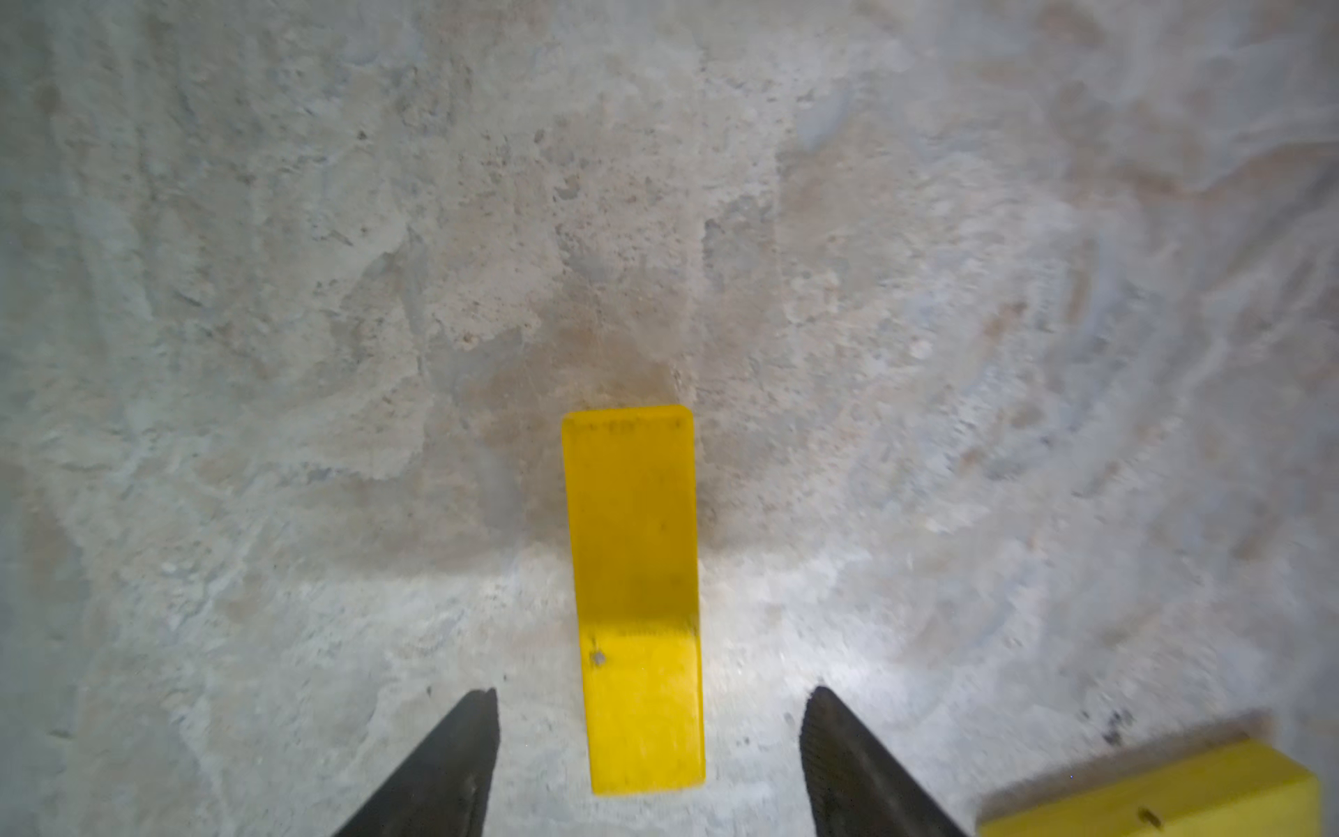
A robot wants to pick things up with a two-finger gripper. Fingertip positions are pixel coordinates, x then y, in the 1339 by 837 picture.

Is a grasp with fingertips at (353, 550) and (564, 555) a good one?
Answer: No

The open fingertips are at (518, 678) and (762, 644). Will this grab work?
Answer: Yes

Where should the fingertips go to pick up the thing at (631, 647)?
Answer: [[538, 601], [737, 584]]

